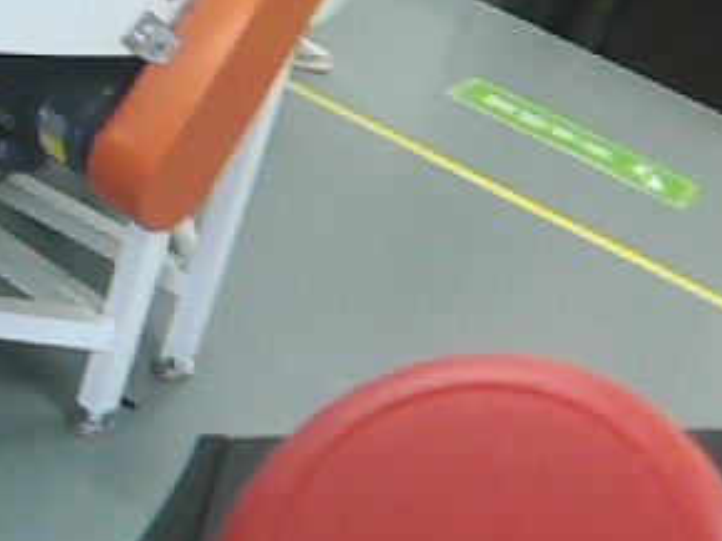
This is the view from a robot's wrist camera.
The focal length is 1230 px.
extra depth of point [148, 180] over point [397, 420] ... 1.35 m
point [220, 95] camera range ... 1.47 m
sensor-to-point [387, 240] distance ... 2.66 m
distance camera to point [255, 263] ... 2.40 m
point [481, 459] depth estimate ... 0.08 m
